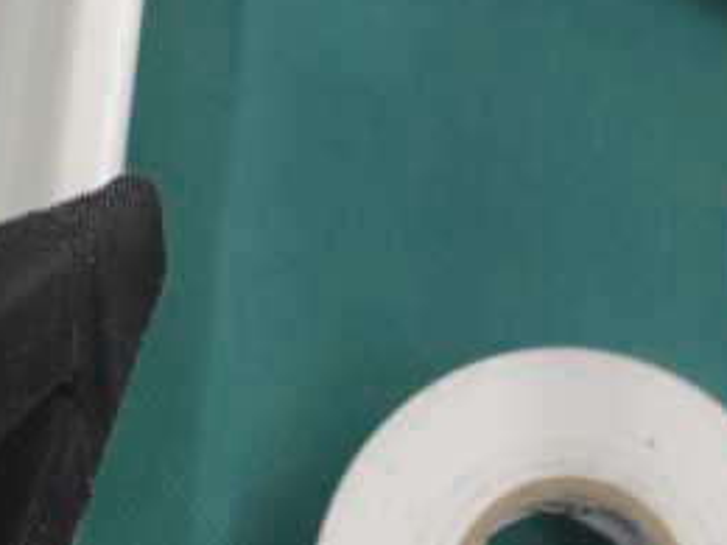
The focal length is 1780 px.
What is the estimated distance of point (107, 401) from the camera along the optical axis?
6.14 inches

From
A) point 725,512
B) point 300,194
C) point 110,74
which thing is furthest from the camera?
point 300,194

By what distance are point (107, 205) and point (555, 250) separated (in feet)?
0.492

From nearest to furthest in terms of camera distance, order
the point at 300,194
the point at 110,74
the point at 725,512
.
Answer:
1. the point at 110,74
2. the point at 725,512
3. the point at 300,194

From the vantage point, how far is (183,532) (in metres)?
0.276

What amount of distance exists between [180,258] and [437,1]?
0.063 m

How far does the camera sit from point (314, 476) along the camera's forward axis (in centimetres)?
28.0

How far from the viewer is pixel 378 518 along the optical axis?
26.2 cm

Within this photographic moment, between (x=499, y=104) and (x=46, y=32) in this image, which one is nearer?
(x=46, y=32)

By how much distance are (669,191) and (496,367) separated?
0.167 ft

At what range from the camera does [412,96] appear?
0.979ft

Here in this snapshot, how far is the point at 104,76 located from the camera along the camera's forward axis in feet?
0.804

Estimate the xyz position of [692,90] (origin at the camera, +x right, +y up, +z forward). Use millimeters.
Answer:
(57, 31, 303)

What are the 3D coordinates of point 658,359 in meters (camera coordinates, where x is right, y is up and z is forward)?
(0.048, -0.014, 0.290)

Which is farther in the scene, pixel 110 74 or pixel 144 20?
pixel 144 20

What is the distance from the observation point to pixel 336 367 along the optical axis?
0.285 metres

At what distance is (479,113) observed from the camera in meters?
0.299

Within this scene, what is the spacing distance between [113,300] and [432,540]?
0.118 m

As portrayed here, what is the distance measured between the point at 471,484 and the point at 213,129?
0.074 metres

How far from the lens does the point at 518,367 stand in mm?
269

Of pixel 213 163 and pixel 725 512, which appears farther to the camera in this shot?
pixel 213 163

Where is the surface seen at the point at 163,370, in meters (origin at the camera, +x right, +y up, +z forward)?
(-0.031, -0.015, 0.282)

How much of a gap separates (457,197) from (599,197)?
2.4 centimetres
